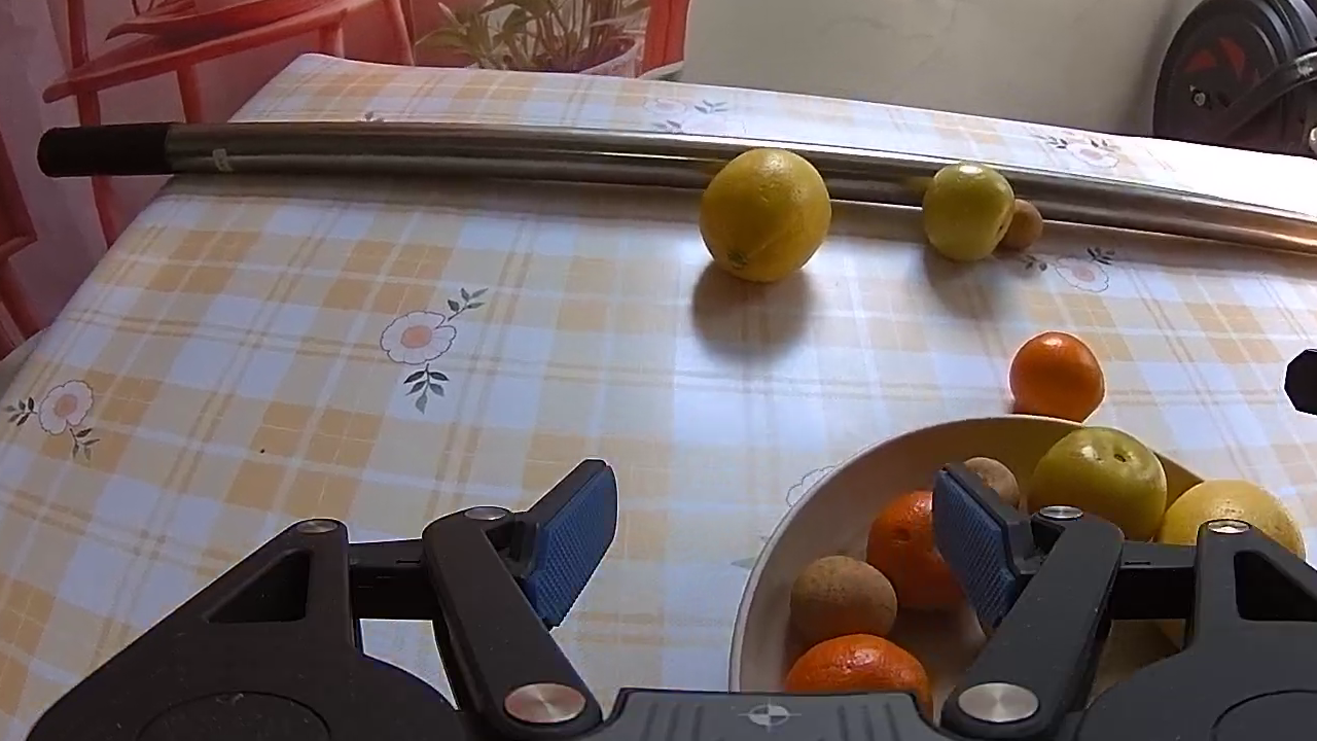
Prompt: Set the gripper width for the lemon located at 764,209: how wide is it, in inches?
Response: 2.3 in

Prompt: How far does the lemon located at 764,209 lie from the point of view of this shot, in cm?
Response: 31.3 cm

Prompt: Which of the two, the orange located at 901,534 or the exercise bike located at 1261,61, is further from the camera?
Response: the exercise bike

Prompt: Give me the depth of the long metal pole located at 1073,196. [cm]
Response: 40.7 cm

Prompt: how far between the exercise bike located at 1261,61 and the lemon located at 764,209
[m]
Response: 1.223 m

